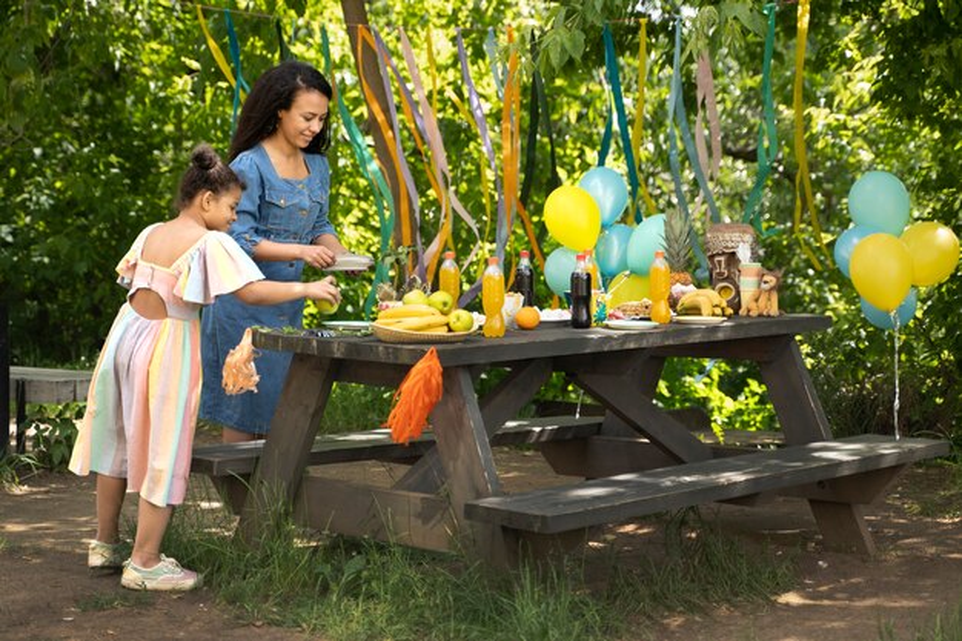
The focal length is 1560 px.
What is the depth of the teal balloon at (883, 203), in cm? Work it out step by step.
Endpoints: (879, 170), (879, 231)
Real size ≈ 23.3 cm
Apparent size = 231 - 170 = 61 px
Distance from the camera = focal length · real size / apparent size = 1560 · 23.3 / 61 = 595.9 cm
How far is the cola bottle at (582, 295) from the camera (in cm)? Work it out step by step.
Endpoints: (580, 253), (582, 328)
Real size ≈ 25.3 cm
Apparent size = √((582 - 580)² + (328 - 253)²) = 75 px
Distance from the camera = focal length · real size / apparent size = 1560 · 25.3 / 75 = 526.2 cm
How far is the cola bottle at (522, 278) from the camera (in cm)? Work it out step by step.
Endpoints: (523, 250), (525, 306)
Real size ≈ 20.1 cm
Apparent size = √((525 - 523)² + (306 - 250)²) = 56 px
Distance from the camera = focal length · real size / apparent size = 1560 · 20.1 / 56 = 559.9 cm
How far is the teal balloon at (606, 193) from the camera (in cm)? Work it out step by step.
Endpoints: (591, 168), (620, 218)
Real size ≈ 23.7 cm
Apparent size = √((620 - 591)² + (218 - 168)²) = 58 px
Distance from the camera = focal length · real size / apparent size = 1560 · 23.7 / 58 = 637.4 cm
